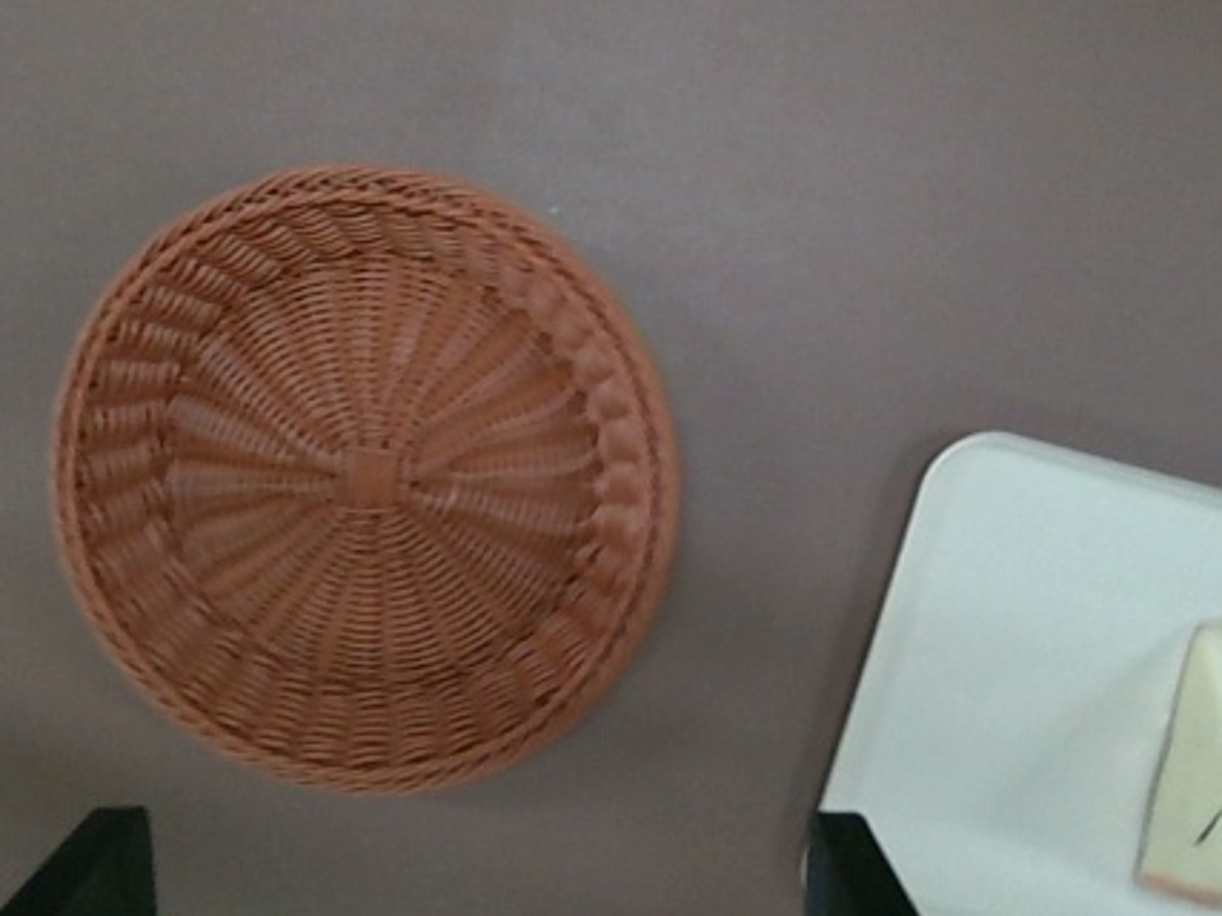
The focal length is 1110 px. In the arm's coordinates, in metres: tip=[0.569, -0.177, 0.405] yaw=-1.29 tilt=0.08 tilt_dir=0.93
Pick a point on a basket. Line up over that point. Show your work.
Basket: pixel (367, 516)
Going straight down, the gripper lands at: (580, 492)
Offset right in the picture ~ -0.106 m
Offset up in the picture ~ -0.012 m
Picture right, in the arm's axes = (cos(yaw), sin(yaw)) = (cos(-1.29), sin(-1.29)) = (0.277, -0.961)
Picture up, in the arm's axes = (-sin(yaw), cos(yaw)) = (0.961, 0.277)
Move = offset right * picture right + offset up * picture up = -0.106 * (0.277, -0.961) + (-0.012) * (0.961, 0.277) = (-0.041, 0.099) m
Goal = tip + move = (0.569, -0.177) + (-0.041, 0.099) = (0.528, -0.078) m
Length of the move = sqrt((-0.041)**2 + 0.099**2) = 0.107 m
Lined up before the move (within 0.02 m)? 0.107 >= 0.02, so no
